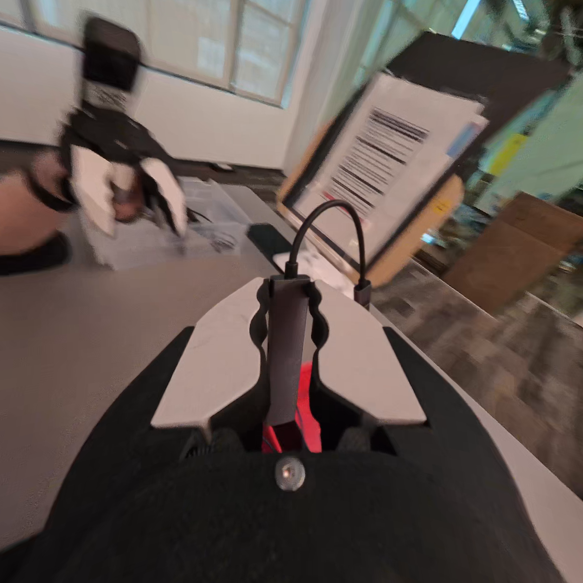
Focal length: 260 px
> Based on this photo, what's the distance between the long dark grey metal hub @ x=285, y=346 and the spot at pixel x=189, y=170? Roughly is fine.
318 centimetres
> I want to know how far the long dark grey metal hub @ x=285, y=346 is from the camera. Roughly is fine.
15 centimetres
> How long would a straight line from the spot at pixel x=531, y=439 to the spot at pixel x=476, y=302 be? Roughly is fine.
131 centimetres
> Work out whether the spot at pixel x=252, y=37 or the spot at pixel x=531, y=439 is the more distant one.
The spot at pixel x=252, y=37
> How far does the camera sit from the spot at pixel x=217, y=267? Roughly is fine.
59 centimetres
> What's the z-distance of the spot at pixel x=476, y=302 from the camera? Roughly is fine.
242 centimetres
> distance the spot at pixel x=582, y=244 and the spot at pixel x=252, y=37
Roughly is fine.
342 centimetres
> Do you think the spot at pixel x=582, y=244 or the spot at pixel x=189, y=170 is closer to the camera?
The spot at pixel x=582, y=244
